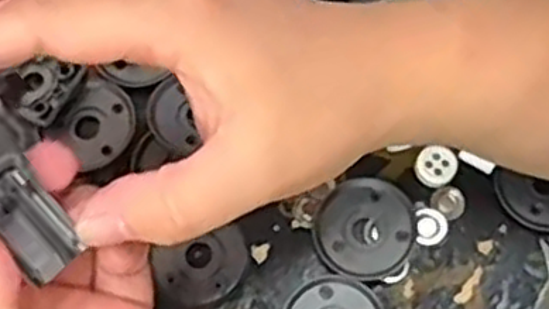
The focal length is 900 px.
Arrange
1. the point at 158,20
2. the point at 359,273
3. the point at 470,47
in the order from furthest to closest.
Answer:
the point at 359,273 → the point at 470,47 → the point at 158,20

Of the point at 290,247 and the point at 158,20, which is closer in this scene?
the point at 158,20

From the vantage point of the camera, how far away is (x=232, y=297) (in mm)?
380

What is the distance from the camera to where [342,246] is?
38.0 centimetres

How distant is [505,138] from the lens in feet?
1.048

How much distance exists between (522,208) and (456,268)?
0.038m

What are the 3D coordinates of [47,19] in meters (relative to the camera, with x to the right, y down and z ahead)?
(-0.065, -0.038, 0.254)

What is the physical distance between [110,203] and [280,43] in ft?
0.227

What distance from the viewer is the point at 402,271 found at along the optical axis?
37.6cm

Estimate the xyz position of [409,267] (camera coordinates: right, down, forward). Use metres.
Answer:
(0.057, 0.048, 0.380)

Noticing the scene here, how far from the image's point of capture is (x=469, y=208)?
1.272 ft

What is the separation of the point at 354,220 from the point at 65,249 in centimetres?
14.3

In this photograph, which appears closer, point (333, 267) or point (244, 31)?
point (244, 31)

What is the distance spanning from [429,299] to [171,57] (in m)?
0.175

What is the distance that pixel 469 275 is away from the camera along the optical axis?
38.1 cm

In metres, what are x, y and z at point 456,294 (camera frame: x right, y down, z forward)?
(0.077, 0.059, 0.379)

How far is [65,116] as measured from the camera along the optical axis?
1.298ft

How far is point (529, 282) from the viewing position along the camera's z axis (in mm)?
380

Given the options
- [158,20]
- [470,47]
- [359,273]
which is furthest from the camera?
[359,273]

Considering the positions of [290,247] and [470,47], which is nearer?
[470,47]

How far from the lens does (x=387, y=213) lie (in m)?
0.381

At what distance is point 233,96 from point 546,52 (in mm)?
110

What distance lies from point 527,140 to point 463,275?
0.083 meters
